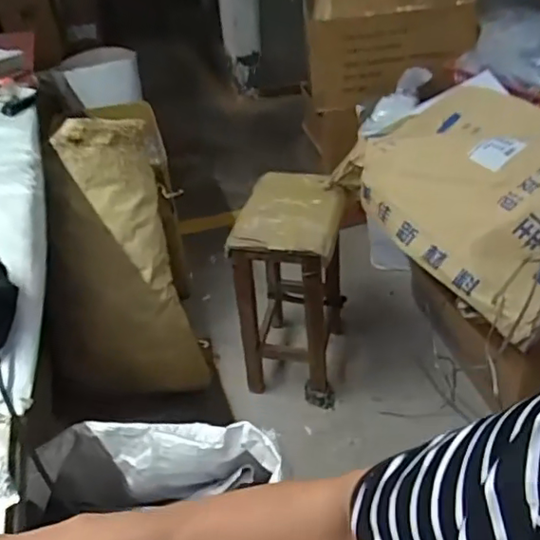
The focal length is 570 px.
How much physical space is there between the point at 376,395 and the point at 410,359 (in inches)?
14.93

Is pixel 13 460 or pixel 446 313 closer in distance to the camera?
pixel 13 460

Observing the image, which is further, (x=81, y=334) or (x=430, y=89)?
(x=430, y=89)

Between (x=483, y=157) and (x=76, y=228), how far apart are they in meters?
0.957

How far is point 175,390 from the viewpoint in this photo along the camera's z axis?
1.611 meters

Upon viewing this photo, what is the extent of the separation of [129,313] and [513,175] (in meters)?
0.970

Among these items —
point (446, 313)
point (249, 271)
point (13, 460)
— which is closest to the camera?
point (13, 460)

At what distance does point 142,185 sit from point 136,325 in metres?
0.368

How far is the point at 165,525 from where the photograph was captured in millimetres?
370

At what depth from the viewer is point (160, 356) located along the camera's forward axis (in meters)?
1.557

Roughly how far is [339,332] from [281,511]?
4.831 feet

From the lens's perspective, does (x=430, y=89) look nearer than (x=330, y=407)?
No

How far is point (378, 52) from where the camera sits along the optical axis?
6.951 feet

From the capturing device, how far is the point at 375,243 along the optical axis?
2077 mm

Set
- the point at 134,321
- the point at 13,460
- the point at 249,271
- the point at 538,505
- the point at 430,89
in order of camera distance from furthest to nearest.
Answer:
the point at 430,89 > the point at 134,321 > the point at 249,271 > the point at 13,460 > the point at 538,505

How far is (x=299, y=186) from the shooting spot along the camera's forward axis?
4.836 feet

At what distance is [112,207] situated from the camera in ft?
4.813

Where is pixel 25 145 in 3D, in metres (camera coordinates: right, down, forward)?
(-0.514, -0.260, 1.234)

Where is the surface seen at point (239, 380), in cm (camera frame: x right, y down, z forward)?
(-9.0, 33.0, 169.7)

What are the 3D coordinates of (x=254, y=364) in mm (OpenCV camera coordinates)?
(-40, 255, 1518)

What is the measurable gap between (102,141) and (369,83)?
43.63 inches

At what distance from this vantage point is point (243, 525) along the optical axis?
381mm

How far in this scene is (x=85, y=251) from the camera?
140.7 cm
